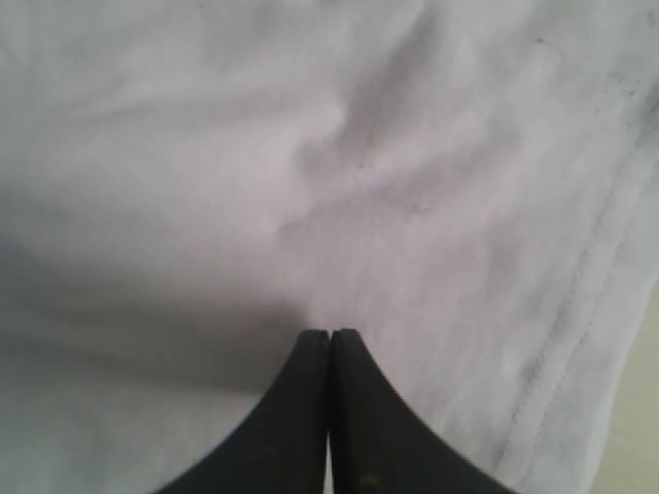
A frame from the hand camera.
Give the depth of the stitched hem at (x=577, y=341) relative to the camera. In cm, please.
14.6
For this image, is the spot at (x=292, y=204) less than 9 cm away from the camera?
No
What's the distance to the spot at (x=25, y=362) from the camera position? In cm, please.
13.1
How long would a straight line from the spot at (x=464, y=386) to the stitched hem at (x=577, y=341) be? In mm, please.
35
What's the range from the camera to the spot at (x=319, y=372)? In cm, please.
9.4
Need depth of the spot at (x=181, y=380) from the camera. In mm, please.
134
